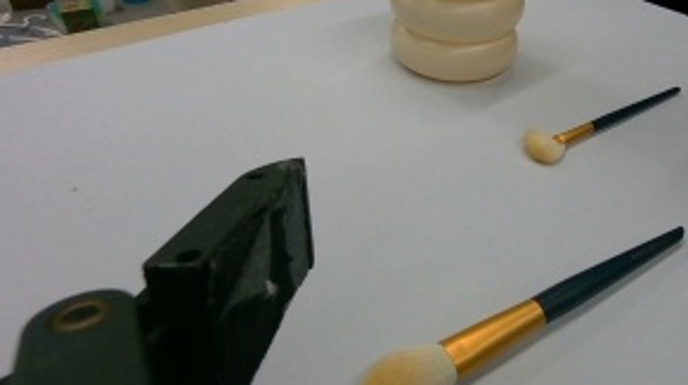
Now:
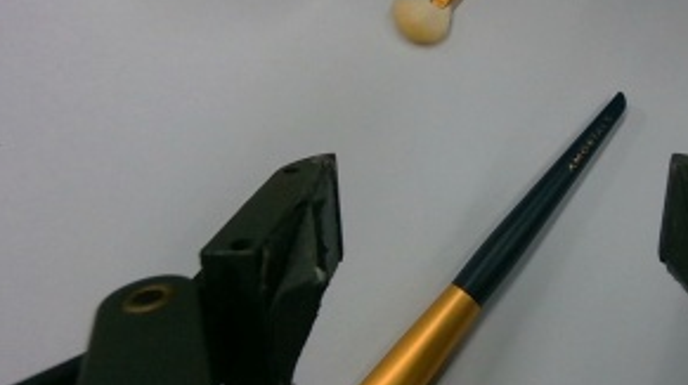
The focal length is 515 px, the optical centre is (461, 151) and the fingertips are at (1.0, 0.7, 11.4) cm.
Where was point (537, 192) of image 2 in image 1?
[605, 265]
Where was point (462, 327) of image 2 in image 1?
[529, 330]
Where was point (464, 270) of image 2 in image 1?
[540, 293]
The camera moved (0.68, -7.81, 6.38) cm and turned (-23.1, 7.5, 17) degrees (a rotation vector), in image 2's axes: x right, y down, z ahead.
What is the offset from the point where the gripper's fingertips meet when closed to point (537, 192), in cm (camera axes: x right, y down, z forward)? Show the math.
Match in image 1: (605, 265)
Lens distortion: small
With the camera's turn undone = (605, 265) rotated by (23.1, -7.5, -17) degrees = (531, 20)
Shift in y = 20 − 192 = -172 px
Pixels from centre = 20 − 151 = -131 px
Depth = (focal length × move down − pixels from centre × move ahead) / shift = (515 × (-7.81) − (-131) × 6.38) / (-172) = (-4022.15 − (-835.78)) / (-172) = -3186.37 / (-172) = 18.5 cm
Right of the camera = (x − centre x) × depth / focal length = (537 − 461) × 18.5 / 515 = 2.7 cm
Down from the camera = (y − centre y) × depth / focal length = (192 − 151) × 18.5 / 515 = 1.5 cm
Offset = (right, down, depth) − fingertips = (2.7, 1.5, 18.5) − (1.0, 0.7, 11.4) = (1.7, 0.8, 7.1) cm
Between the fingers? no
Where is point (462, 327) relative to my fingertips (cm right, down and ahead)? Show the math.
Match in image 1: (529, 330)
Lens distortion: small
With the camera's turn undone = (529, 330) rotated by (23.1, -7.5, -17) degrees = (476, 101)
Shift in y = 101 − 327 = -226 px
Pixels from centre = 101 − 151 = -50 px
Depth = (focal length × move down − pixels from centre × move ahead) / shift = (515 × (-7.81) − (-50) × 6.38) / (-226) = (-4022.15 − (-319)) / (-226) = -3703.15 / (-226) = 16.4 cm
Right of the camera = (x − centre x) × depth / focal length = (462 − 461) × 16.4 / 515 = 0.0 cm
Down from the camera = (y − centre y) × depth / focal length = (327 − 151) × 16.4 / 515 = 5.6 cm
Offset = (right, down, depth) − fingertips = (0.0, 5.6, 16.4) − (1.0, 0.7, 11.4) = (-1.0, 4.9, 5.0) cm
Between the fingers? no
